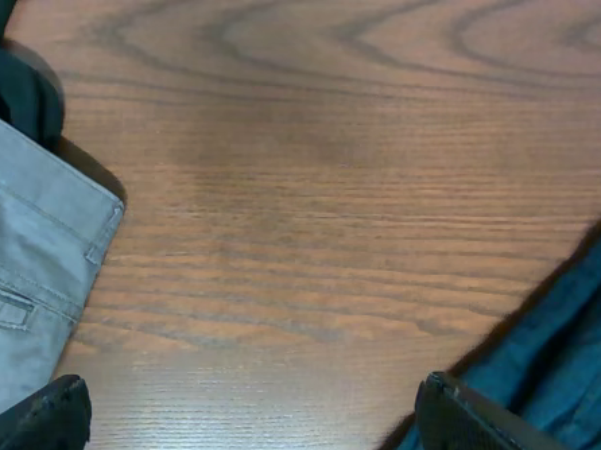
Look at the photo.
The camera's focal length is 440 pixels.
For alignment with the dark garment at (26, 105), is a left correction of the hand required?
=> Yes
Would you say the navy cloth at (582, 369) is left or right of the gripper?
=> Right
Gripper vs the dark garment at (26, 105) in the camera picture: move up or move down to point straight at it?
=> Up
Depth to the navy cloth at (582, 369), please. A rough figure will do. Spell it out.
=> Thirty-two centimetres
